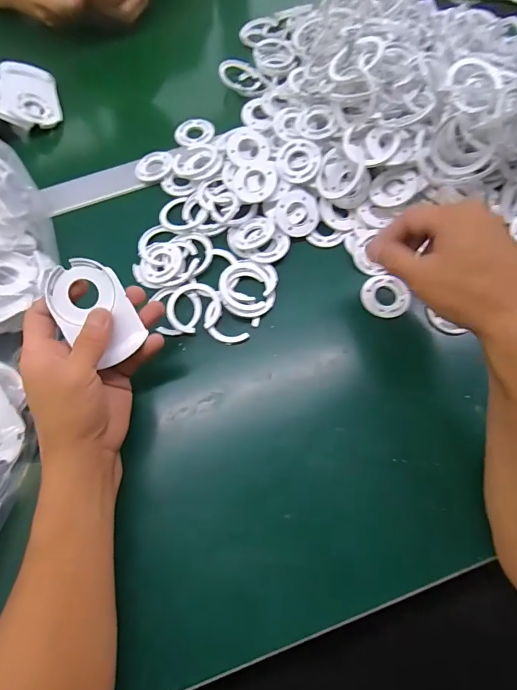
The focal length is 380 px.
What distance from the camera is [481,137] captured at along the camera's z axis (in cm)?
32.5

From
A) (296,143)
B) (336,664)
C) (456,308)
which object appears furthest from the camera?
(336,664)

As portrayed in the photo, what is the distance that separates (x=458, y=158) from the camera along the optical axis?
0.361 metres

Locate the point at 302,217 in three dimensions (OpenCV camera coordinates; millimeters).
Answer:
(44, -129, 386)

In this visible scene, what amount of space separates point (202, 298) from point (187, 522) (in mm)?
207

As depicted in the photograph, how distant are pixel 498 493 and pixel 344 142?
0.322 m

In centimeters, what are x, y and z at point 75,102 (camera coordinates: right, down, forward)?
(-41.7, -55.4, 87.1)

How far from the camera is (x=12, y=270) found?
0.353 meters

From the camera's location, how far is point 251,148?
0.405m

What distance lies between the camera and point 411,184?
1.193ft

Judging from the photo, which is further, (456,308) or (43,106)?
(43,106)

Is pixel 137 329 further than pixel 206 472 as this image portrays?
No

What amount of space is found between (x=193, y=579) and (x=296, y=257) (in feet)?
1.030

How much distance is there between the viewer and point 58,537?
0.247 meters

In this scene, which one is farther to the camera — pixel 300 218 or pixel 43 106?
pixel 43 106

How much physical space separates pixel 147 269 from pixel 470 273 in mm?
282

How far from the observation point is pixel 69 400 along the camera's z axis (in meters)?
0.261

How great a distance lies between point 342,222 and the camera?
38.9cm

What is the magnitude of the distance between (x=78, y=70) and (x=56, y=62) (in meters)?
0.048

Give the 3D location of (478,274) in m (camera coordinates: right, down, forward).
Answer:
(0.138, -0.044, 0.239)

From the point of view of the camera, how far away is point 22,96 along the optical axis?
44.2 centimetres

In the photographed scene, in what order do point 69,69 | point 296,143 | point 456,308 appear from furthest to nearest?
point 69,69, point 296,143, point 456,308

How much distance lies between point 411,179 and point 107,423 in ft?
1.140
